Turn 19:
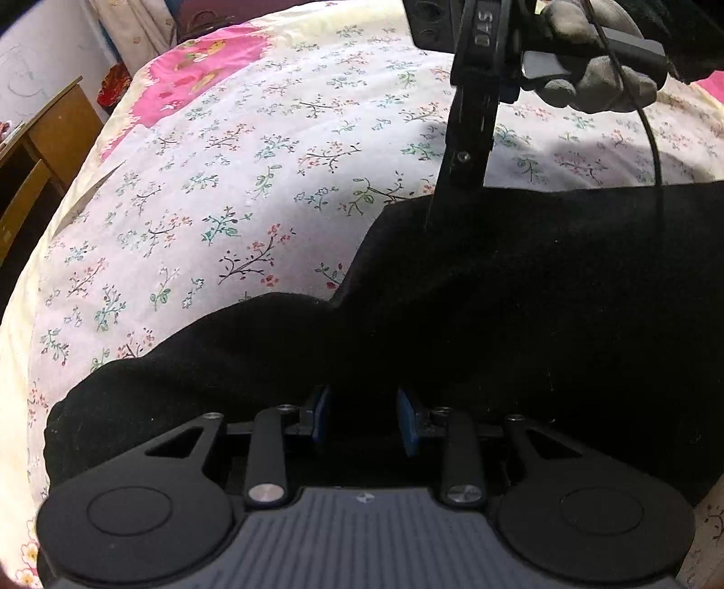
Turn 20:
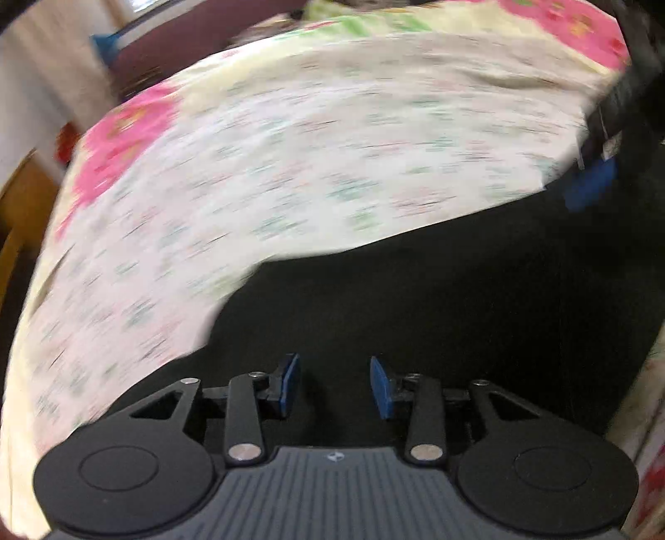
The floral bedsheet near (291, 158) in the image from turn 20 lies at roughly 33.9 cm from the camera.
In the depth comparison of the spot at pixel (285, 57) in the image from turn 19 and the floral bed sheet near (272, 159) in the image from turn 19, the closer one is the floral bed sheet near (272, 159) in the image from turn 19.
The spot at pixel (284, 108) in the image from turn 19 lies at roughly 32.3 cm from the camera.
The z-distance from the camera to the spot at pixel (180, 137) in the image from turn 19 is 34.3 cm.
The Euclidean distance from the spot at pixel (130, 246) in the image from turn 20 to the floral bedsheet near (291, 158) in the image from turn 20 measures 23.0 cm.
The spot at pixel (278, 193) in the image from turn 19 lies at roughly 23.8 cm from the camera.
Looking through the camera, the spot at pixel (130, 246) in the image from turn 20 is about 32.7 cm away.
